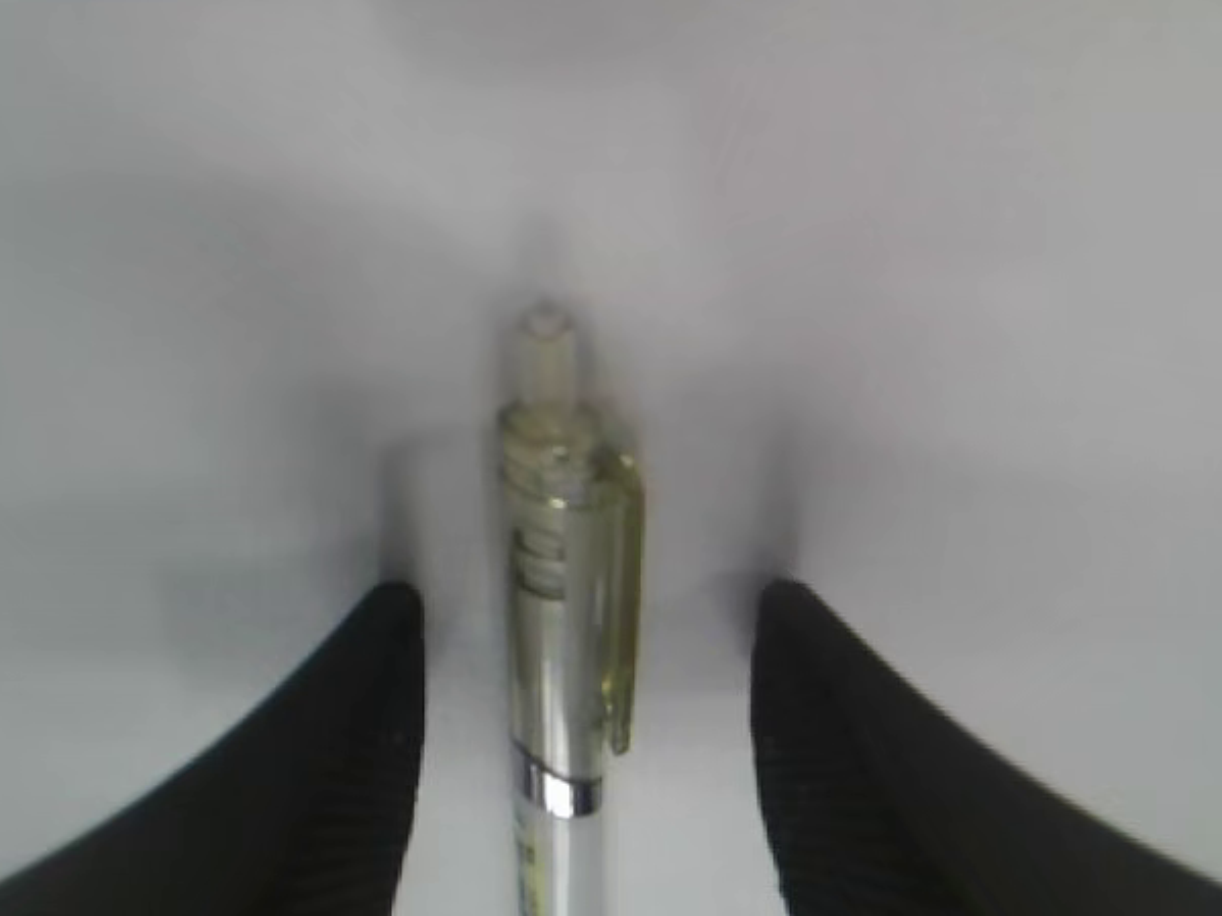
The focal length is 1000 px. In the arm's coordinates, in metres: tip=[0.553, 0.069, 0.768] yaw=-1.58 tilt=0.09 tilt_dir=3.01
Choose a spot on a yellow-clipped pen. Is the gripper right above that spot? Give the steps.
Yellow-clipped pen: at (570, 549)
Going straight down, the gripper lands at: (588, 658)
Gap right in the image ≈ -0.003 m
Gap up in the image ≈ 0.020 m
Image right, in the arm's axes = (cos(yaw), sin(yaw)) = (cos(-1.58), sin(-1.58)) = (-0.009, -1.000)
Image up, in the arm's axes = (-sin(yaw), cos(yaw)) = (1.000, -0.009)
Move = gap right × image right + gap up × image up = -0.003 × (-0.009, -1.000) + 0.020 × (1.000, -0.009) = (0.020, 0.003) m
Goal = tip + move = (0.553, 0.069) + (0.020, 0.003) = (0.573, 0.072) m
Length of the move = √(0.020² + 0.003²) = 0.02022 m
Lined up (within 0.02 m)? 0.02022 ≥ 0.02, so no
